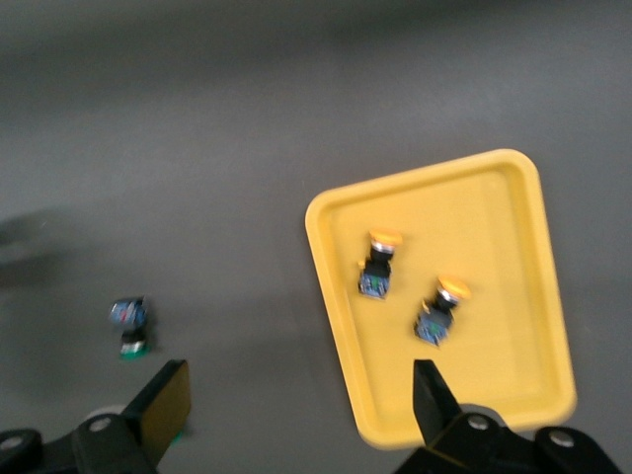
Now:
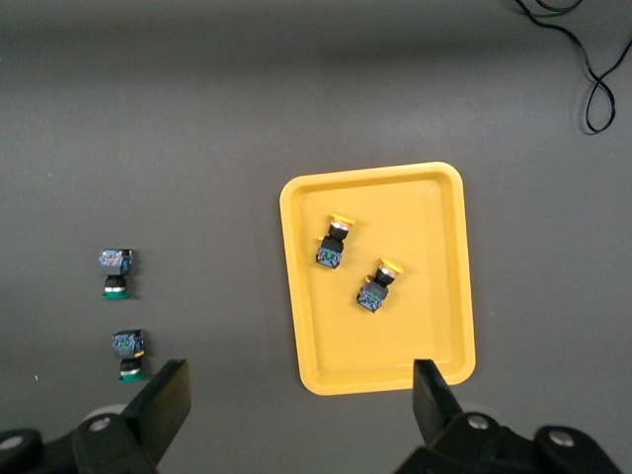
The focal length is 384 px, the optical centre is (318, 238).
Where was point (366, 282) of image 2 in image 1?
[424, 309]
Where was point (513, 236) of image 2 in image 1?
[612, 230]
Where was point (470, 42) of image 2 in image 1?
out of view
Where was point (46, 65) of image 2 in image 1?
[17, 100]
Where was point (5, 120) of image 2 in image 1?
out of view
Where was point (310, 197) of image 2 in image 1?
[342, 214]
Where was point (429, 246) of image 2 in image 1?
[499, 255]
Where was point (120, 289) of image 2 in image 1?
[140, 344]
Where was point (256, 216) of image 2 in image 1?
[279, 244]
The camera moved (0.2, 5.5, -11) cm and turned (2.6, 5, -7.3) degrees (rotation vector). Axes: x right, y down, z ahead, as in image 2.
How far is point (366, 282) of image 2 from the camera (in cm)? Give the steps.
Same point in image 1: (424, 309)
Lens distortion: small
With the camera's turn undone = (424, 309) rotated by (-2.6, -5, 7.3) degrees = (379, 336)
Shift in y = 336 - 282 = 54 px
Pixels from centre = 336 - 238 = 98 px
Depth = (focal length * move down - pixels from centre * move ahead) / shift = (384 * 5.5 - 98 * (-11)) / 54 = (2112 - (-1078)) / 54 = 3190 / 54 = 59.1 cm
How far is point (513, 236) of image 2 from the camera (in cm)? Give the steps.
Same point in image 1: (612, 230)
Lens distortion: small
With the camera's turn undone = (612, 230) rotated by (-2.6, -5, 7.3) degrees = (560, 281)
Shift in x = 560 - 513 = 47 px
Pixels from centre = 560 - 318 = 242 px
Depth = (focal length * move right - pixels from centre * move ahead) / shift = (384 * 0.2 - 242 * (-11)) / 47 = (76.8 - (-2662)) / 47 = 2738.8 / 47 = 58.3 cm
